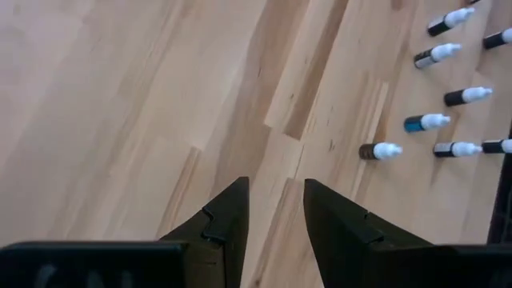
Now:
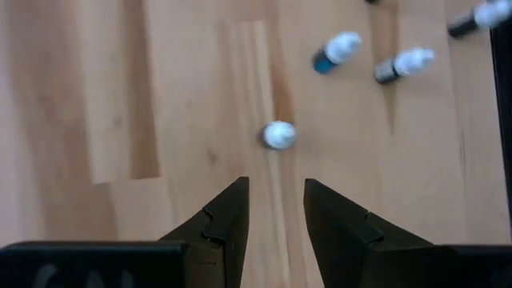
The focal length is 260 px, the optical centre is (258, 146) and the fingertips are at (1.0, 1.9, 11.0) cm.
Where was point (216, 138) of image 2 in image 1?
[337, 136]
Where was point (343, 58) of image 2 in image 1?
[432, 127]
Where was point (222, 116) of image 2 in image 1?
[345, 125]
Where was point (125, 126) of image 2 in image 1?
[294, 100]
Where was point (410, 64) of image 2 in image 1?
[464, 149]
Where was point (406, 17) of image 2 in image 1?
[462, 123]
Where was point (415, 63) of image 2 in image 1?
[468, 150]
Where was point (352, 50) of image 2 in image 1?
[441, 124]
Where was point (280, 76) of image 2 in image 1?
[384, 120]
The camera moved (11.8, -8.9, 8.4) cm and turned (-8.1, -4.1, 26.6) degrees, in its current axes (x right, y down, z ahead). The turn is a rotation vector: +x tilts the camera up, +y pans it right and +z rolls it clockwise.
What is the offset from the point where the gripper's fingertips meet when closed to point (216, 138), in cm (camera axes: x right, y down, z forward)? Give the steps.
Same point in image 1: (337, 136)
Lens distortion: small
Without the rotation = (337, 136) rotated by (8.1, 4.1, -26.6) degrees = (337, 59)
Parallax in x = 337 - 216 = 121 px
Pixels from centre = 337 - 258 = 79 px
Depth = (focal length * move right - pixels from centre * move ahead) / parallax = (260 * 11.8 - 79 * 8.4) / 121 = (3068 - 663.6) / 121 = 2404.4 / 121 = 19.9 cm
Right of the camera = (x - centre x) * depth / focal length = (216 - 258) * 19.9 / 260 = -3.2 cm
Down from the camera = (y - centre y) * depth / focal length = (138 - 146) * 19.9 / 260 = -0.6 cm
Offset = (right, down, depth) - fingertips = (-3.2, -0.6, 19.9) - (1.0, 1.9, 11.0) = (-4.2, -2.5, 8.9) cm
Is that point where the fingertips would close? no
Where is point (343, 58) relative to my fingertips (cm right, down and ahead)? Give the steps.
Same point in image 1: (432, 127)
Lens distortion: small
Without the rotation = (432, 127) rotated by (8.1, 4.1, -26.6) degrees = (429, 0)
Parallax in x = 429 - 343 = 86 px
Pixels from centre = 429 - 258 = 171 px
Depth = (focal length * move right - pixels from centre * move ahead) / parallax = (260 * 11.8 - 171 * 8.4) / 86 = (3068 - 1436.4) / 86 = 1631.6 / 86 = 19.0 cm
Right of the camera = (x - centre x) * depth / focal length = (343 - 258) * 19.0 / 260 = 6.2 cm
Down from the camera = (y - centre y) * depth / focal length = (58 - 146) * 19.0 / 260 = -6.4 cm
Offset = (right, down, depth) - fingertips = (6.2, -6.4, 19.0) - (1.0, 1.9, 11.0) = (5.2, -8.3, 8.0) cm
Is that point where the fingertips would close? no
